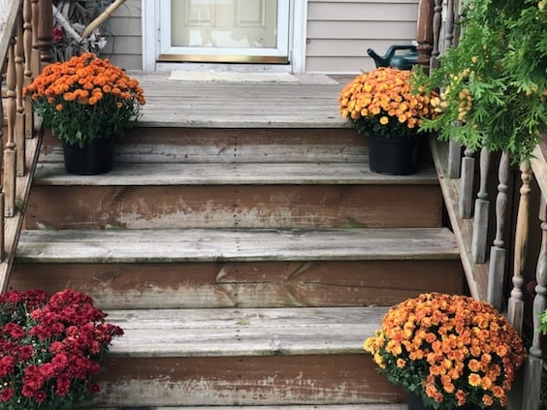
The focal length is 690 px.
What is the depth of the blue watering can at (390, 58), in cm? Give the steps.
Edge pixels: (367, 54), (418, 52)
Actual span ≈ 24.4 cm
Apparent span = √((418 - 367)² + (54 - 52)²) = 51 px
Distance = focal length · actual span / apparent span = 690 · 24.4 / 51 = 330.1 cm
